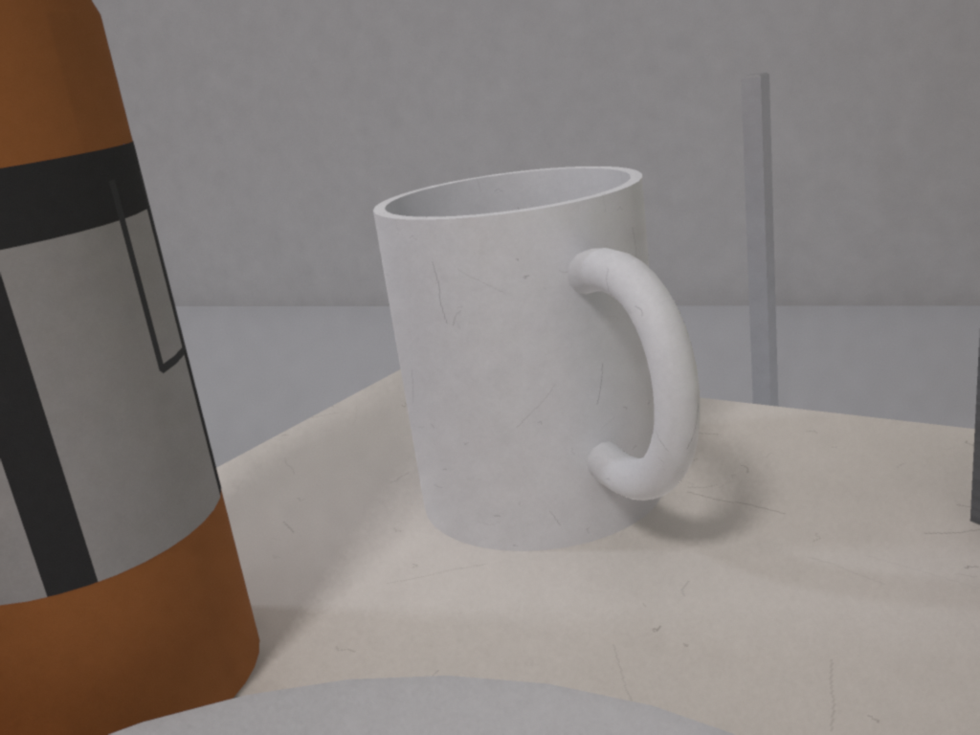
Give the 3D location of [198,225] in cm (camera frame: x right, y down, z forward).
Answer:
(-123.8, -60.4, 385.2)

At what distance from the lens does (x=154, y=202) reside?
3.91m

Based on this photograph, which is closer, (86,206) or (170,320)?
(86,206)

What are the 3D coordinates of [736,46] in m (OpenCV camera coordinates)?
(0.738, -0.961, 2.713)

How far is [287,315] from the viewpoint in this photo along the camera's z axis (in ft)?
11.99

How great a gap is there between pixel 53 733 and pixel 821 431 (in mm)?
220

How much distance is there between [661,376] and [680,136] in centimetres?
284.2

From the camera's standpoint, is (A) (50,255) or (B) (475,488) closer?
(A) (50,255)

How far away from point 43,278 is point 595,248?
0.12 meters

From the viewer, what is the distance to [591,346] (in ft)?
0.72

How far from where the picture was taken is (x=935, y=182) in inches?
103.06

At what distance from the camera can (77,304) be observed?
0.514 feet

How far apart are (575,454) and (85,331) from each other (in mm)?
118

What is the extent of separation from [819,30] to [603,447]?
2.73 metres

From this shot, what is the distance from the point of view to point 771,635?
19.1 centimetres

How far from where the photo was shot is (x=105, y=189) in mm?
161

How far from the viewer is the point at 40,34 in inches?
5.82

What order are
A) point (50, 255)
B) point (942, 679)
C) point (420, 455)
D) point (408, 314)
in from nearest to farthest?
point (50, 255) → point (942, 679) → point (408, 314) → point (420, 455)

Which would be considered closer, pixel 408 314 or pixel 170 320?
pixel 170 320

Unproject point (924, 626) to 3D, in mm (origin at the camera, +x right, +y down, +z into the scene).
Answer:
(90, 54, 188)

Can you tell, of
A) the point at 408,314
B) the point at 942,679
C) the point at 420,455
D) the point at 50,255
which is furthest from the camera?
the point at 420,455

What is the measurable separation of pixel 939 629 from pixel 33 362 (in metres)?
0.18

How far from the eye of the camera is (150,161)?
3838 mm
